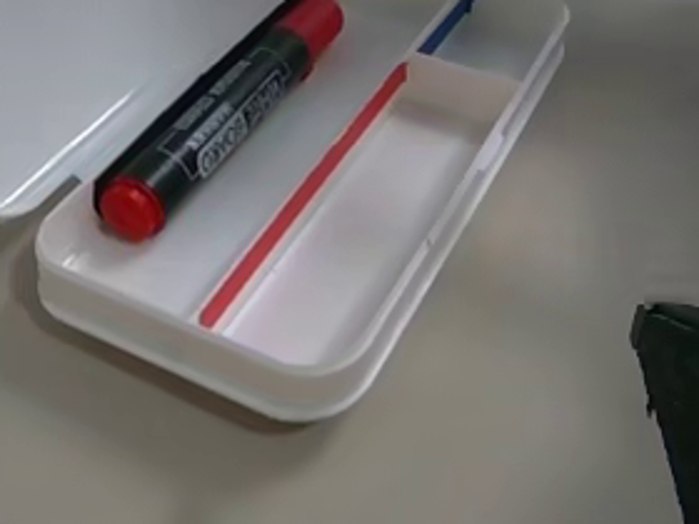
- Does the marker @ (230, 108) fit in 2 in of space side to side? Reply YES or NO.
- YES
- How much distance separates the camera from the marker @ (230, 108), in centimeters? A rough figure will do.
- about 27 cm
